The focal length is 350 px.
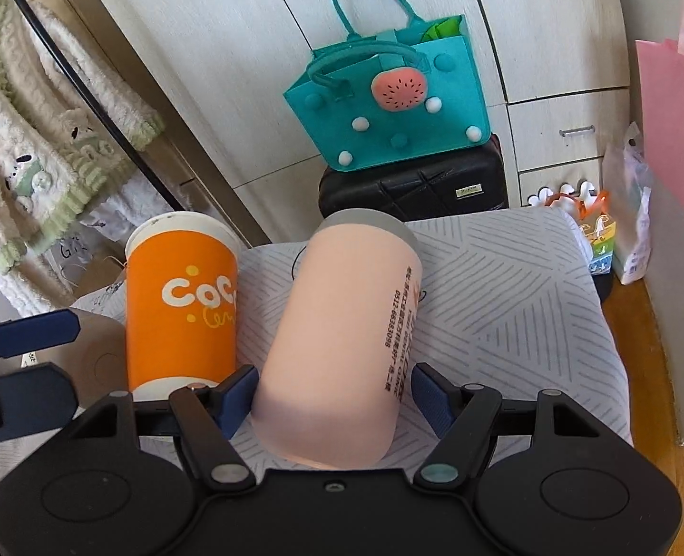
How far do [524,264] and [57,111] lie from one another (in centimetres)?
88.1

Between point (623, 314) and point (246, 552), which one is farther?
point (623, 314)

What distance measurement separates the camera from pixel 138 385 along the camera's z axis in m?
0.153

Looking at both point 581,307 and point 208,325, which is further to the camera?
point 208,325

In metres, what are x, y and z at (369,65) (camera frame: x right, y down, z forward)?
(0.043, -0.316, 0.456)

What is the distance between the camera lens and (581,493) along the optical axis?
0.041 meters

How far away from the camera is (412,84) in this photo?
1.461ft

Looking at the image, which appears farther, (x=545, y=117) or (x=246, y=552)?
(x=545, y=117)

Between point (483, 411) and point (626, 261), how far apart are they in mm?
965

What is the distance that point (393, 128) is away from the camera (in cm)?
54.0

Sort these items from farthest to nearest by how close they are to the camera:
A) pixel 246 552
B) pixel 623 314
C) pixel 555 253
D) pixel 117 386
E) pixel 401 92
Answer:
pixel 623 314 → pixel 401 92 → pixel 117 386 → pixel 555 253 → pixel 246 552

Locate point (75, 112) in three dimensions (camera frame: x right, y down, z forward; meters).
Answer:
(-0.598, -0.383, 0.565)

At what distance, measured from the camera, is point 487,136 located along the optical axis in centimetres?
52.7

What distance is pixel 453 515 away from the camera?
4.4cm

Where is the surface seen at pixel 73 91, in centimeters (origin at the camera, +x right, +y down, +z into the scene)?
(-62.6, -44.9, 56.2)

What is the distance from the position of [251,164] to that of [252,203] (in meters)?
0.124

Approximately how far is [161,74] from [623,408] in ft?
3.024

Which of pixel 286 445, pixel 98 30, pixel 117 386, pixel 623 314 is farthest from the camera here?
pixel 623 314

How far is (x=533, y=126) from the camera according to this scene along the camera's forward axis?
26.89 inches

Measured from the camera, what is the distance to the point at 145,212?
0.908 metres

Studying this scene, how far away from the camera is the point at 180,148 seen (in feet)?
3.100

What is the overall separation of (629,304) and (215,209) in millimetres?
1292

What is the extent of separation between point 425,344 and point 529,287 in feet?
0.217
